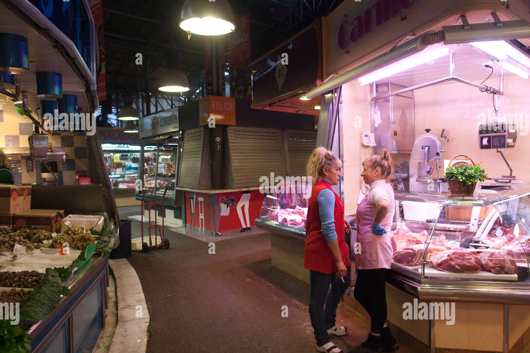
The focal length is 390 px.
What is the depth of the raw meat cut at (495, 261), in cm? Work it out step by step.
Edge pixels: (480, 262), (516, 262)
Actual size ≈ 32.2 cm
Size in the image = 516 − 480 = 36 px
Depth = focal length × actual size ÷ size in the image = 390 × 32.2 ÷ 36 = 348.8 cm
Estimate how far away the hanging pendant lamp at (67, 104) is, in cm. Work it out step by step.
Edge pixels: (57, 103), (77, 103)
Actual size ≈ 30.1 cm
Size in the image = 77 − 57 = 20 px
Depth = focal length × actual size ÷ size in the image = 390 × 30.1 ÷ 20 = 587.0 cm
